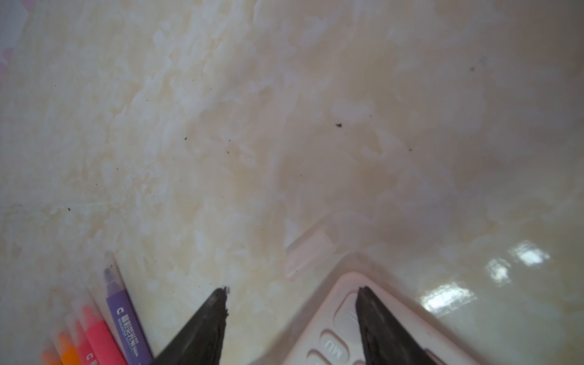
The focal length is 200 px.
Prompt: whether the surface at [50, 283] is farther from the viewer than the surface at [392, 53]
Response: yes

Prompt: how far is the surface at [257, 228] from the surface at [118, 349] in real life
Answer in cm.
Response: They're about 21.4cm apart.

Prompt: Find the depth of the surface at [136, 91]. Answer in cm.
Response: Depth: 20.0cm.

